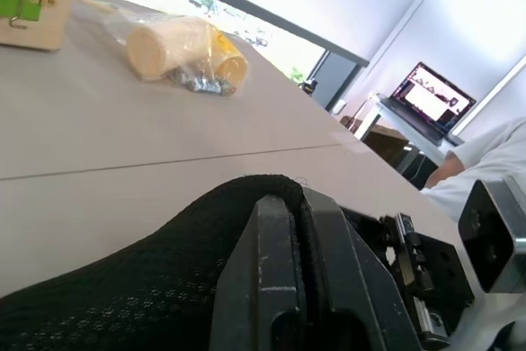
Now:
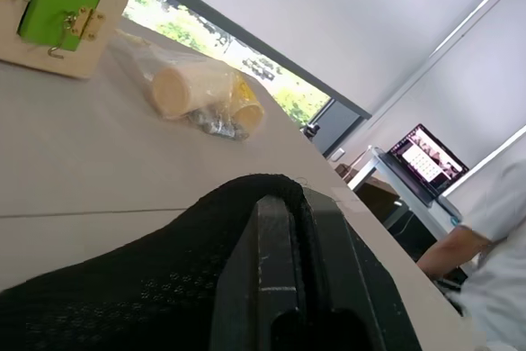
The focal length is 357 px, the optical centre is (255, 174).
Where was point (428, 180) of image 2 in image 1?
[435, 119]
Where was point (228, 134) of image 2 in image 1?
[214, 90]
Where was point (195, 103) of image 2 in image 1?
[173, 60]
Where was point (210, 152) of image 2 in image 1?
[197, 109]
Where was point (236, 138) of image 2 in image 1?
[223, 93]
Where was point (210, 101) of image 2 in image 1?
[190, 57]
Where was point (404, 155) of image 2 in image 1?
[407, 97]
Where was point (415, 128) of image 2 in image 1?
[416, 67]
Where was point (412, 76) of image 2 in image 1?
[405, 13]
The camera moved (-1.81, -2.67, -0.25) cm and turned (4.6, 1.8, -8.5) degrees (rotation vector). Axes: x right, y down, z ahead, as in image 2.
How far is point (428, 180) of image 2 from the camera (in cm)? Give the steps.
In image 1: (435, 119)
Lens distortion: small
Without the rotation = (435, 119) rotated by (-4.6, -1.8, 8.5) degrees = (424, 174)
Parallax in y = 174 - 180 = -6 px, too small to triangulate
Estimated depth ≈ 146.7 cm
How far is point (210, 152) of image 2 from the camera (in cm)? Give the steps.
In image 1: (197, 109)
Lens distortion: small
Without the rotation = (197, 109) rotated by (-4.6, -1.8, 8.5) degrees = (194, 129)
Parallax in y = 129 - 152 = -23 px
Pixels from centre = 129 - 174 = -45 px
Depth = (focal length · move down - pixels from centre · move ahead) / parallax = (357 · (-2.67) - (-45) · (-0.25)) / (-23) = (-953.19 - 11.25) / (-23) = -964.44 / (-23) = 41.9 cm
